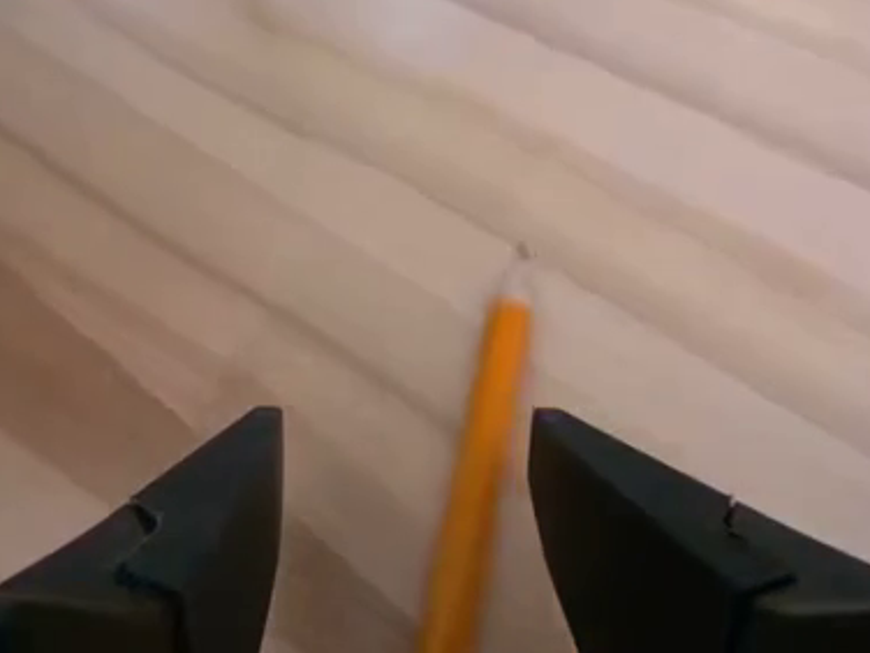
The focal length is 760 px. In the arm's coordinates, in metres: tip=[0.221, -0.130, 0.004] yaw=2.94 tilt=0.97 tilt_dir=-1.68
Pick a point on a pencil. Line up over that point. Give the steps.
Pencil: pixel (470, 473)
Going straight down, the gripper lands at: (422, 485)
Offset right in the picture: about 0.008 m
Offset up in the picture: about 0.001 m
Picture right, in the arm's axes = (cos(yaw), sin(yaw)) = (cos(2.94), sin(2.94)) = (-0.980, 0.200)
Picture up, in the arm's axes = (-sin(yaw), cos(yaw)) = (-0.200, -0.980)
Move = offset right * picture right + offset up * picture up = 0.008 * (-0.980, 0.200) + 0.001 * (-0.200, -0.980) = (-0.008, 0.001) m
New position = tip + move = (0.221, -0.130) + (-0.008, 0.001) = (0.213, -0.129) m
Distance to move = sqrt((-0.008)^2 + 0.001^2) = 0.008 m
Lined up already (within 0.02 m)? 0.008 < 0.02, so yes
